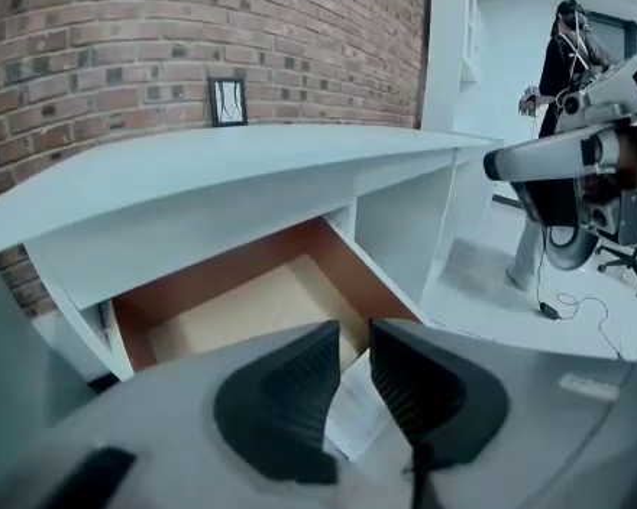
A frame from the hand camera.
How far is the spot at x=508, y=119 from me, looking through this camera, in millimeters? 1466 millimeters
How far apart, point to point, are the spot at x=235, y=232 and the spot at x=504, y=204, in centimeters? 297.8 centimeters
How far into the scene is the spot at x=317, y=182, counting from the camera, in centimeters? 23.5 centimeters
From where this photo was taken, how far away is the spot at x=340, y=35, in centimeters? 66.0 centimeters
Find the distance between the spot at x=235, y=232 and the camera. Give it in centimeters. 19.5 centimeters
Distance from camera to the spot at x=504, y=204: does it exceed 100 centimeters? Yes
